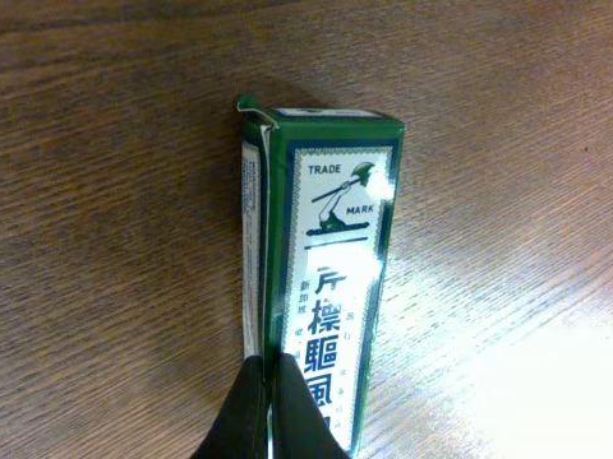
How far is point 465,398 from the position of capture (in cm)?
19.8

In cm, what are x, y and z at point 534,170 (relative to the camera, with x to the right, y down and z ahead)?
(8.8, -2.3, 16.8)

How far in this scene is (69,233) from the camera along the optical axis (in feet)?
0.270

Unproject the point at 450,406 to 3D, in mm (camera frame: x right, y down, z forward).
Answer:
(64, 80, 192)

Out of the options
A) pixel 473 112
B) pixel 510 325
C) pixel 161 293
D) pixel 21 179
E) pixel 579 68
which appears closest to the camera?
pixel 21 179

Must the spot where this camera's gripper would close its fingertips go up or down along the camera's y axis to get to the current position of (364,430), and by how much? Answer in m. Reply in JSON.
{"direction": "down", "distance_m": 0.044}

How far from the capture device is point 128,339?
0.097 m

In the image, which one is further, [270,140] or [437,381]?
[437,381]

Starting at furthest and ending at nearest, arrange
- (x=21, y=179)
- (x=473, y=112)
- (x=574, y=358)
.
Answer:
(x=574, y=358)
(x=473, y=112)
(x=21, y=179)

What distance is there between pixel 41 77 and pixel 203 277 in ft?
0.182

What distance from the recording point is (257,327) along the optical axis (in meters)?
0.095

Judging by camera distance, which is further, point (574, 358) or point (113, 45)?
point (574, 358)

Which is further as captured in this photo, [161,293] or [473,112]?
[473,112]

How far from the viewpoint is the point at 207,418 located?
0.118 m

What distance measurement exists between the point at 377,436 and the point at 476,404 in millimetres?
66

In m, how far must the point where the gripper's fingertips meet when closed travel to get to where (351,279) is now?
0.029

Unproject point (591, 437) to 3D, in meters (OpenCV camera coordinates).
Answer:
(0.212, 0.156, 0.325)

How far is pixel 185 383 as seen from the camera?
0.110 m

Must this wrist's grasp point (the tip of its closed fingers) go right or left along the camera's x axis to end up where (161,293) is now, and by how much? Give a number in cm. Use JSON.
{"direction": "left", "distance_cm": 2.6}

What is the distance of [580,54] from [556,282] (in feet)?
0.342

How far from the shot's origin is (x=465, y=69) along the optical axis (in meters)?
0.130

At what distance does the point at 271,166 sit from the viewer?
0.256ft

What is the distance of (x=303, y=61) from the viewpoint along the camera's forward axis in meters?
0.099

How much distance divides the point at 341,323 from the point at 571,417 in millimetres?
272

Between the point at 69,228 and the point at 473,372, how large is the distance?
179 millimetres

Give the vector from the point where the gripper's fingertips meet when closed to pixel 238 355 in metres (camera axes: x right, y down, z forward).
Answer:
(-0.011, 0.002, 0.022)
